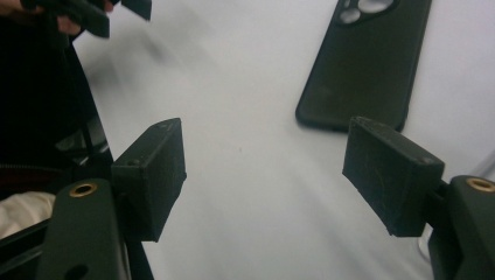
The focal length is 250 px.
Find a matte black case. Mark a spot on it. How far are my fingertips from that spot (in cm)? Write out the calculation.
Where the fingertips would meet: pixel (267, 154), depth ≈ 11.2 cm
Matte black case: pixel (361, 76), depth ≈ 19.6 cm
Ahead = object depth - fingertip depth = 19.6 - 11.2 = 8.4 cm
Right of the fingertips ≈ 8.0 cm
Down from the fingertips ≈ -5.6 cm
Straight-line distance = sqrt(ahead^2 + right^2 + down^2) = sqrt(8.4^2 + 8.0^2 + (-5.6)^2) = 12.9 cm
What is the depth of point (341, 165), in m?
0.179
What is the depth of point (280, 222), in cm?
17.7
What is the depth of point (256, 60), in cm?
26.4
